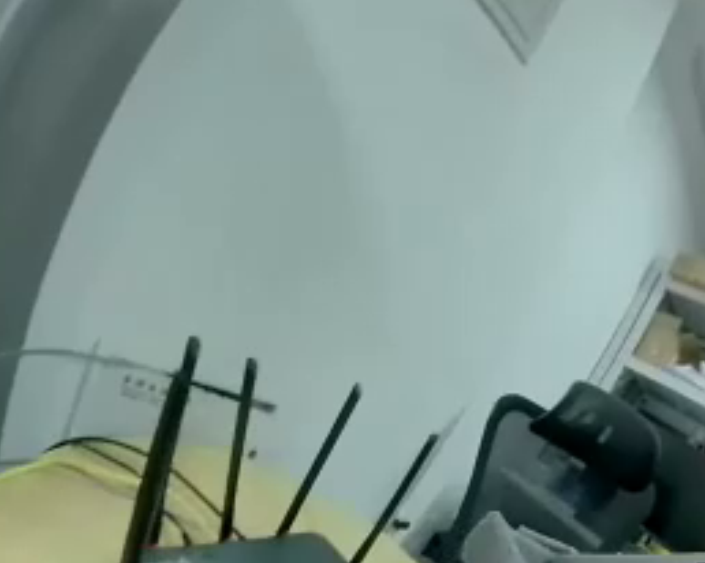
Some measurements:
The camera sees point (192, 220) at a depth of 0.567 meters.
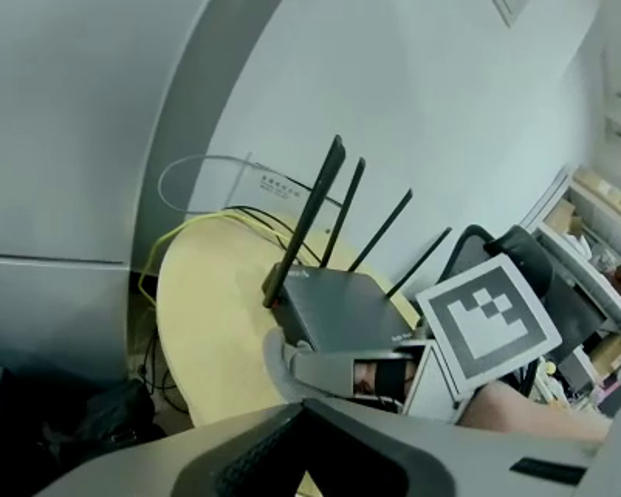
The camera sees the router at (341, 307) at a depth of 0.329 meters.
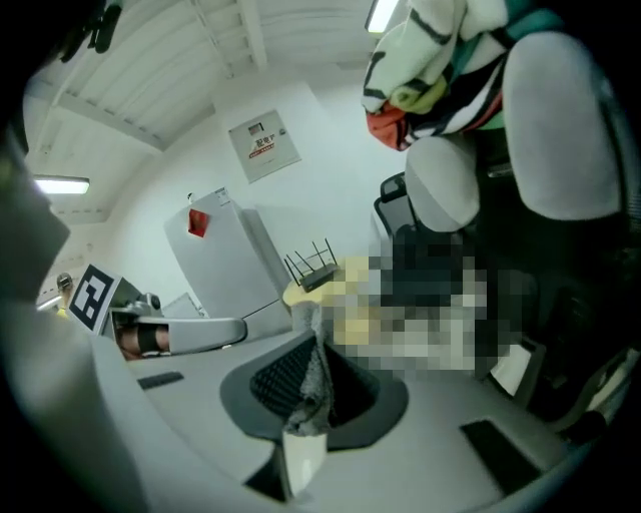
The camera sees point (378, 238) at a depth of 1.370 meters.
